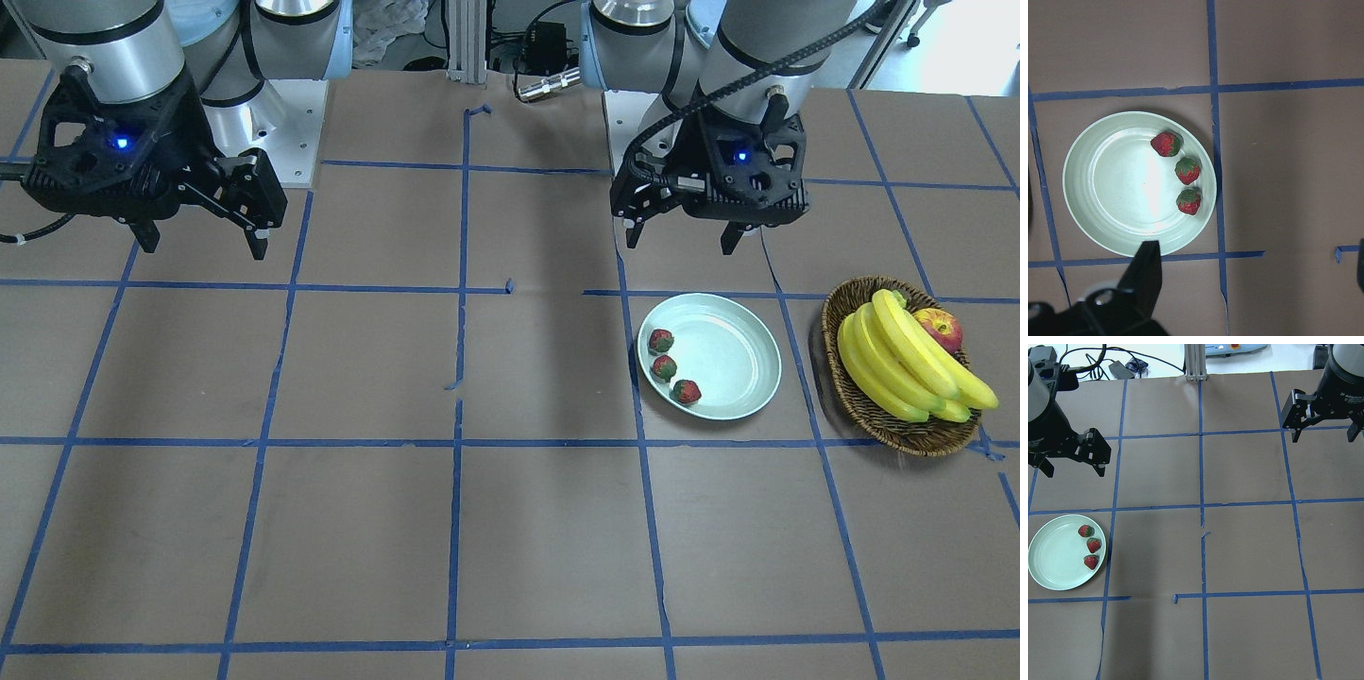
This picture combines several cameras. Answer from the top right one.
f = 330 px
Measured from the fingertips, the plate seen at column 1117, row 189 is 333 mm away.
